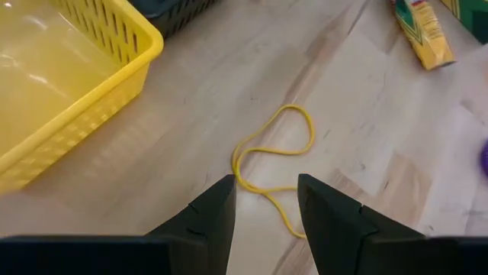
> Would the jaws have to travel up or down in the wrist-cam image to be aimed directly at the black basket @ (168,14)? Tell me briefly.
Up, toward the black basket @ (168,14).
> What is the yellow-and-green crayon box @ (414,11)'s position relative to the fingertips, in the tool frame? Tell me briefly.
Approximately 6 in to the right, 4 in up and 6 in forward.
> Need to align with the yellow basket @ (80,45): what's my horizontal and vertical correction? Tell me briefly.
Go 4 in to the left and 2 in up.
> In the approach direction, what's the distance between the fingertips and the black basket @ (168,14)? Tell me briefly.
3 in along the approach axis.
